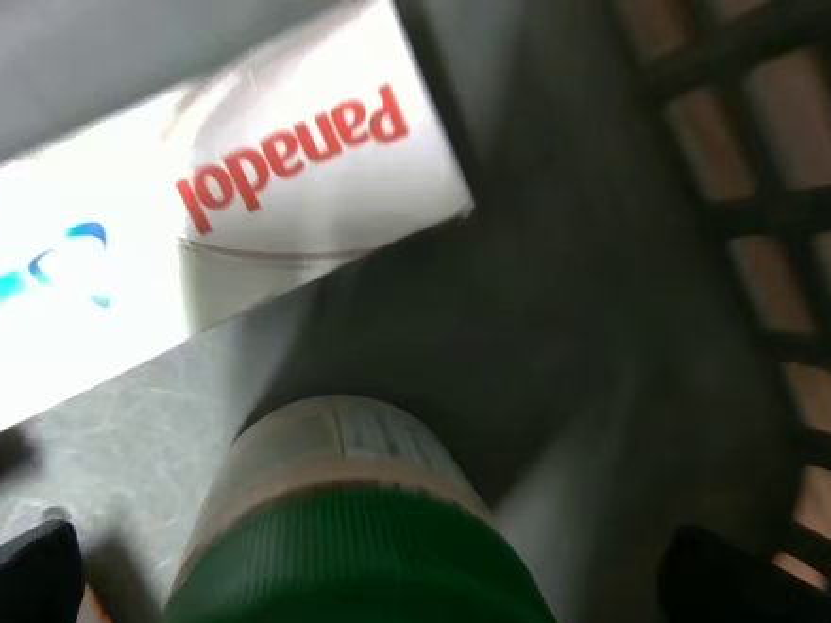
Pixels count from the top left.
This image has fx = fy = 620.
Input: how much to nudge the hand left or right for the white toothpaste box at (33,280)
Give it in cm.
Output: Left 6.4 cm.
Input: How big is the gap between the gripper tips and the green ribbed lid in cm?
Output: 2.0 cm.
Input: How far in front of the end effector tip, along its axis, is the white toothpaste box in cm?
Output: 4.1 cm.
